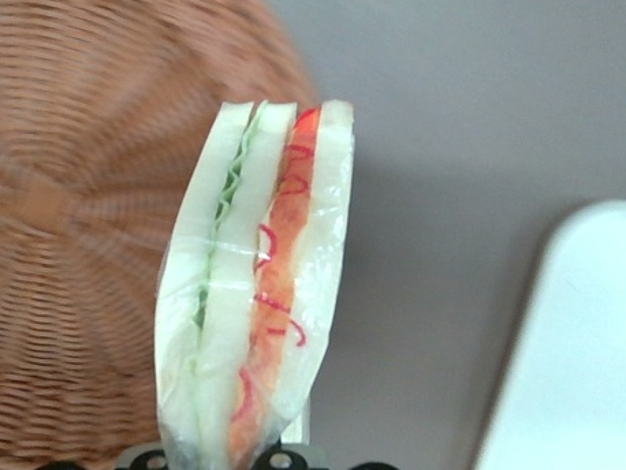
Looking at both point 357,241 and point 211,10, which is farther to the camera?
point 357,241

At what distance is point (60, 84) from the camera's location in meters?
0.254

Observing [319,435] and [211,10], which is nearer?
[211,10]

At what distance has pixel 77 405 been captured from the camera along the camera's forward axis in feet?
0.954

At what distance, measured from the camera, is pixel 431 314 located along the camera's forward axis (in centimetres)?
30.9

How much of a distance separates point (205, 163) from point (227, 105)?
0.092 ft

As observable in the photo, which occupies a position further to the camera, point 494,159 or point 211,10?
point 494,159

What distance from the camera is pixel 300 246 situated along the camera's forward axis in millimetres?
140

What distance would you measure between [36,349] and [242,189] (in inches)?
8.37

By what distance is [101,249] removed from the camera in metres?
0.278

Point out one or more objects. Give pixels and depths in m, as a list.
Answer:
- sandwich [254, 325]: 0.128 m
- tray [604, 407]: 0.328 m

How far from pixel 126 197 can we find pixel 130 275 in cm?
4.3

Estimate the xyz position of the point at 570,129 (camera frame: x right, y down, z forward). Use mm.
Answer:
(132, -54, 283)

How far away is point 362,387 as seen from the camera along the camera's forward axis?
0.321 meters

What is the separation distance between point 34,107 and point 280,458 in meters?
0.225

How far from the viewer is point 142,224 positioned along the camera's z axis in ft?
0.900

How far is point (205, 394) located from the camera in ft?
0.396

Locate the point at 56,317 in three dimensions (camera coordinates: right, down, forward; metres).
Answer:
(-0.144, 0.047, 0.287)
